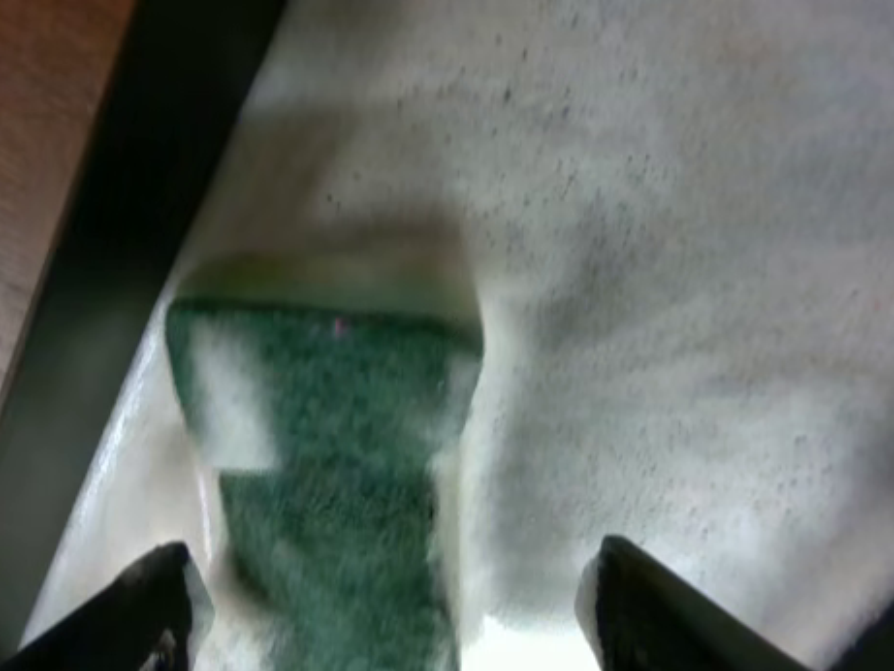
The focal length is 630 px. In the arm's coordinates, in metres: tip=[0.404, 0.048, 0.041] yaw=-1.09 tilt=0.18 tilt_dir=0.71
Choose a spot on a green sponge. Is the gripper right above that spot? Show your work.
Green sponge: pixel (330, 514)
Where the gripper would land: (397, 513)
Offset right in the picture ≈ -0.013 m
Offset up in the picture ≈ 0.000 m
Picture right, in the arm's axes = (cos(yaw), sin(yaw)) = (cos(-1.09), sin(-1.09)) = (0.462, -0.887)
Picture up, in the arm's axes = (-sin(yaw), cos(yaw)) = (0.887, 0.462)
Move = offset right × picture right + offset up × picture up = -0.013 × (0.462, -0.887) + 0.000 × (0.887, 0.462) = (-0.006, 0.012) m
Goal = tip + move = (0.404, 0.048) + (-0.006, 0.012) = (0.398, 0.060) m
Length of the move = √((-0.006)² + 0.012²) = 0.013 m
Lined up (within 0.02 m)? 0.013 < 0.02, so yes
